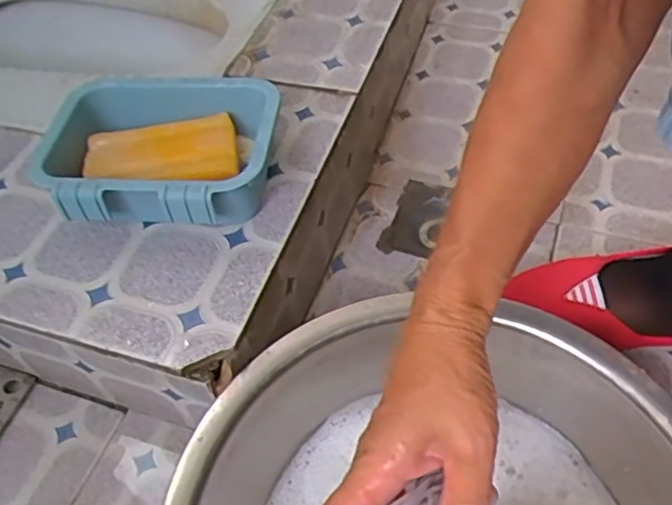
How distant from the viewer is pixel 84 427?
0.495 meters

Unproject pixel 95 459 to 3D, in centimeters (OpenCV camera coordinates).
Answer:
(-18.7, 16.1, 47.9)

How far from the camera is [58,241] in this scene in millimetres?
480

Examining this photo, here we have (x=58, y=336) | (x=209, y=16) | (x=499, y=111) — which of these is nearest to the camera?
(x=499, y=111)

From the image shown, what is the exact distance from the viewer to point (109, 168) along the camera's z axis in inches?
19.08

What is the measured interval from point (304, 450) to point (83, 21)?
68.4 cm

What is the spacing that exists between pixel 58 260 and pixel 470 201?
0.316 metres

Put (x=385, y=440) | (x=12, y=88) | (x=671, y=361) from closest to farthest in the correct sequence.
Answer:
(x=385, y=440), (x=671, y=361), (x=12, y=88)

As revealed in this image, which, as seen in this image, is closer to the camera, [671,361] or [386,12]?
[671,361]

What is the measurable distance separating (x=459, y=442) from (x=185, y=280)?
0.238 metres

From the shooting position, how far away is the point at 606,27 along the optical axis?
332 millimetres

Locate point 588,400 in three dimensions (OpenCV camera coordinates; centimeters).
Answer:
(18.2, 10.7, 44.2)

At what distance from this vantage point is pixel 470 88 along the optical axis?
2.376 ft

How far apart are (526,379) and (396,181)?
270 mm

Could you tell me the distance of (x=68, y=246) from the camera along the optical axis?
476 mm

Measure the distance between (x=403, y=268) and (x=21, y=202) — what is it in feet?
1.101

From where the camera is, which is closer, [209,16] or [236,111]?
[236,111]

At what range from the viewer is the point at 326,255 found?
58.3cm

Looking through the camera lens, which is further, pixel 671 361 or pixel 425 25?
pixel 425 25

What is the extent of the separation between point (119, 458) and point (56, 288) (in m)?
0.141

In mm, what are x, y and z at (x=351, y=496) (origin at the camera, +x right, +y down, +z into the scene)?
(8, 118, 298)

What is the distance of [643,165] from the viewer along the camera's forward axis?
0.626 m

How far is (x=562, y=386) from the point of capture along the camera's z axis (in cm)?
44.2
